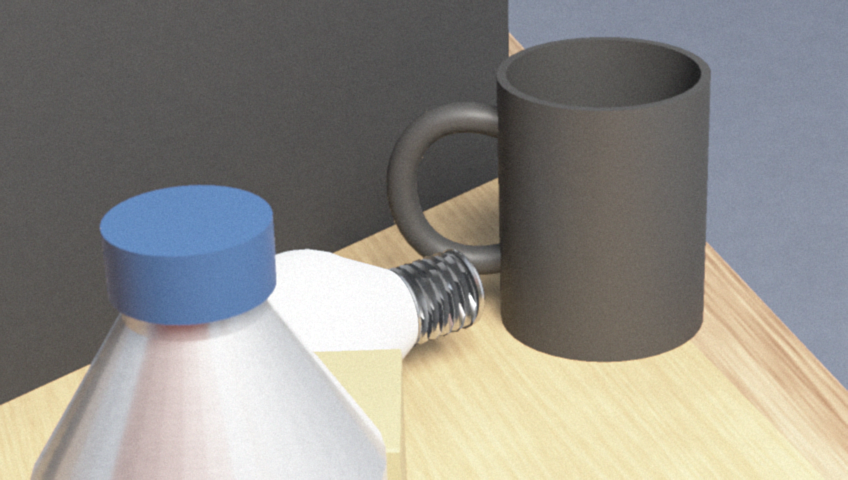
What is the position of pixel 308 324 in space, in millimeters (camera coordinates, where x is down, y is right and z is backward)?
(24, -33, -566)

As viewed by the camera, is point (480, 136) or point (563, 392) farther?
point (480, 136)

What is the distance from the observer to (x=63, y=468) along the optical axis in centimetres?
34.8

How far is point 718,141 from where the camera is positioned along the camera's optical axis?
10.137ft

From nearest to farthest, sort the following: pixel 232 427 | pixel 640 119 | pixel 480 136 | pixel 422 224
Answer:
pixel 232 427 → pixel 640 119 → pixel 422 224 → pixel 480 136

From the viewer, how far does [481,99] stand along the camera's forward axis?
74.8 cm

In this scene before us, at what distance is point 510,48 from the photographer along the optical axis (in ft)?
2.973

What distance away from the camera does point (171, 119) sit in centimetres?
63.7

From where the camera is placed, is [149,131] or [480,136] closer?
[149,131]

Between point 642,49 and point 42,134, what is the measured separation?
197mm

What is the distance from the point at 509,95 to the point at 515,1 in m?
3.179

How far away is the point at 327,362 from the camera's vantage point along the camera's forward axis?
524 millimetres

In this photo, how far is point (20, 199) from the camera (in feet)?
1.972

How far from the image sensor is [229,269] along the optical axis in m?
0.333

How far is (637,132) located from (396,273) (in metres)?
0.085

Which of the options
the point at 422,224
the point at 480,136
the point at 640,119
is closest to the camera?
the point at 640,119

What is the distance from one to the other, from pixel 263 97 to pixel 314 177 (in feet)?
0.138

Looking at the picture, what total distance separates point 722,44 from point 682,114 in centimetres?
294.8

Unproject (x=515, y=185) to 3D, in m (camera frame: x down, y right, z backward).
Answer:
(-0.017, 0.029, -0.621)

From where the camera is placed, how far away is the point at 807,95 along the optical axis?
10.689ft

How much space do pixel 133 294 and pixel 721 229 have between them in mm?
2502

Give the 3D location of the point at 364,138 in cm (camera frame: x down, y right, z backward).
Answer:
(-3.7, -2.1, -70.6)
